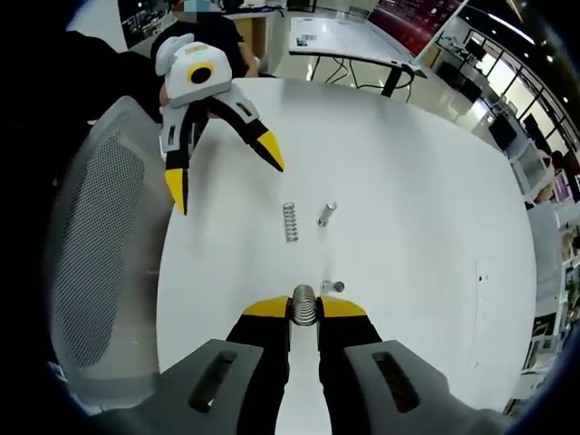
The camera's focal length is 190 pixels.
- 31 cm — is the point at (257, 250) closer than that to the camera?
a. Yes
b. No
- a
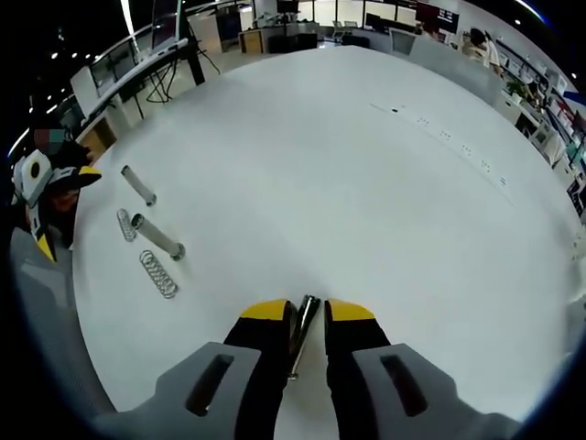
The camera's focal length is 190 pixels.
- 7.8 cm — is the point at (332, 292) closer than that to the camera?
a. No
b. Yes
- a
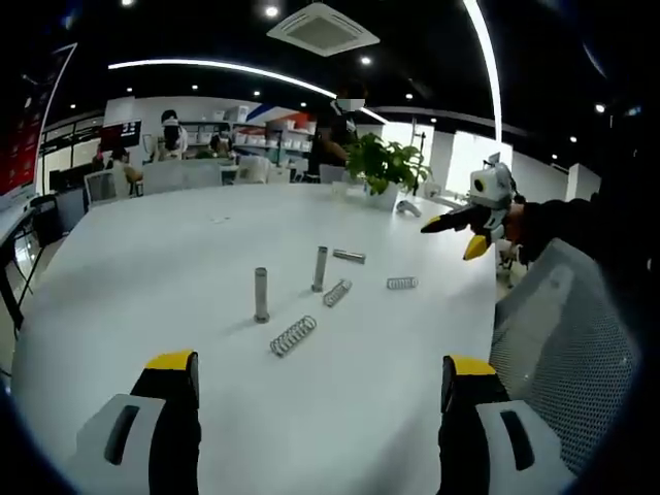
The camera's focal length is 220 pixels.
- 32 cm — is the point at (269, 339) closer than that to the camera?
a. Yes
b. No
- a
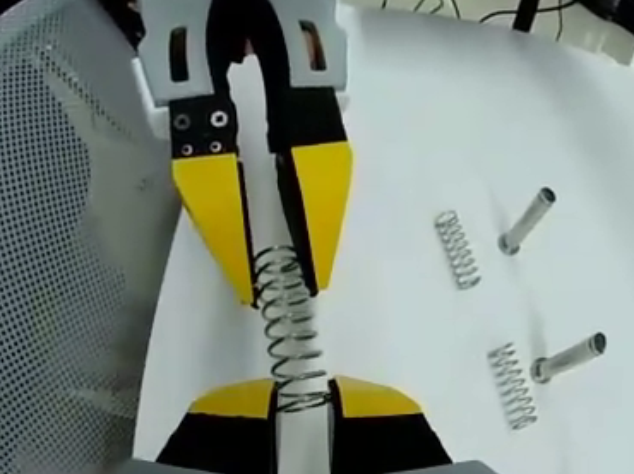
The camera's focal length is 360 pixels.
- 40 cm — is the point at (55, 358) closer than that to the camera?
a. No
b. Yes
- b
